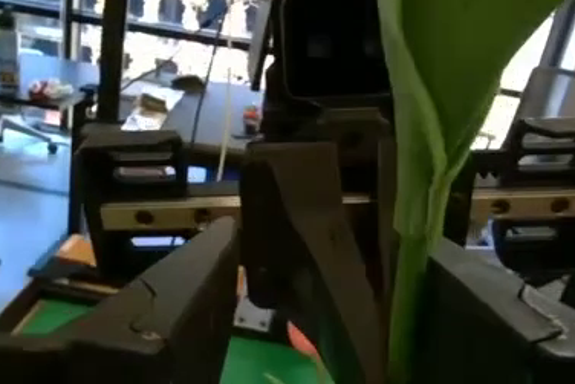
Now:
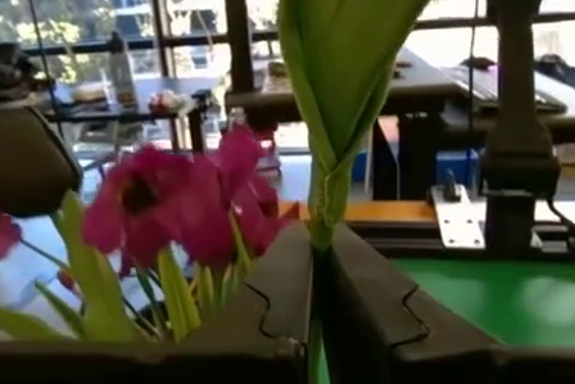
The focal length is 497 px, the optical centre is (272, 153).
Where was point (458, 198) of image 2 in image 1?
hidden
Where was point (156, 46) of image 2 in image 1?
[63, 19]
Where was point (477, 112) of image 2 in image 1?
hidden
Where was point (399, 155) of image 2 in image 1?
hidden
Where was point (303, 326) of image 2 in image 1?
on the gripper
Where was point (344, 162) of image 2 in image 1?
moved
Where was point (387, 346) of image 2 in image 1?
on the gripper
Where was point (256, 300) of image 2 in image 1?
on the gripper
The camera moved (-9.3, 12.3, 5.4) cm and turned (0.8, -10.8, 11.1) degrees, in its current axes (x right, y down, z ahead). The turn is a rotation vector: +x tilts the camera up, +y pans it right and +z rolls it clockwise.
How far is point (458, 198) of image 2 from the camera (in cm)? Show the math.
Match in image 1: hidden, so can't triangulate
Depth ≈ 75.5 cm
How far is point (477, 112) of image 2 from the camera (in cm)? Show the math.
Match in image 1: hidden, so can't triangulate
Depth ≈ 101.3 cm
